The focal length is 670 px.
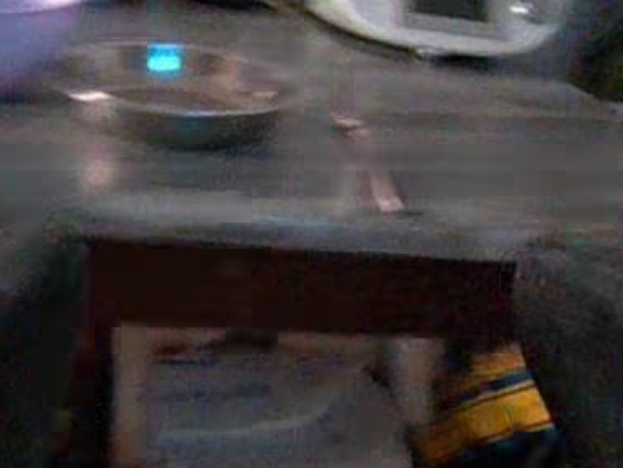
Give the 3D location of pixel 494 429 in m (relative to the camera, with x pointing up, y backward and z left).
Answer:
(-0.262, -0.913, -0.244)

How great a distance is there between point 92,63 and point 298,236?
0.641 feet

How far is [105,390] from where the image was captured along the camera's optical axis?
969 mm

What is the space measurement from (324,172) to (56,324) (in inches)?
12.34

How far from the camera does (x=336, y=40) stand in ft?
2.414

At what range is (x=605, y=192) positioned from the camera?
44.0cm

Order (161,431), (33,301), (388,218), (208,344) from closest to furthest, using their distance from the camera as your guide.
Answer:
(33,301)
(388,218)
(161,431)
(208,344)

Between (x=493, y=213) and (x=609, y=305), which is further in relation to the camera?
(x=493, y=213)

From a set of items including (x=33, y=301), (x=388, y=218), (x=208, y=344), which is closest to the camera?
(x=33, y=301)

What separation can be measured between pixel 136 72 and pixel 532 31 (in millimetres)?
464

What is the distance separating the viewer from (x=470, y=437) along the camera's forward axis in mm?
945

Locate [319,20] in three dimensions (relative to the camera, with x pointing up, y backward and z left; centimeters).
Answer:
(25.1, -77.3, -0.8)

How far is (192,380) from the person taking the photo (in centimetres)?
87.2

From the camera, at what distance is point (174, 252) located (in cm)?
32.3

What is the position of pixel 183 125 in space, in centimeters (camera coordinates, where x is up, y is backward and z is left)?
(6.1, -36.4, 7.2)

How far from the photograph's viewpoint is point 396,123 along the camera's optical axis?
495mm

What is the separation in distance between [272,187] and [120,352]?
2.056 feet

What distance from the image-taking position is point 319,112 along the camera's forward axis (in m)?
0.488

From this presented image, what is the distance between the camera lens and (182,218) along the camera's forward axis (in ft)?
1.048

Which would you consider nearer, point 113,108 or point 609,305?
point 609,305

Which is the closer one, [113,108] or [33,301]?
[33,301]

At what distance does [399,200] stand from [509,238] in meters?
0.061

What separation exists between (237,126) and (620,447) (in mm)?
322
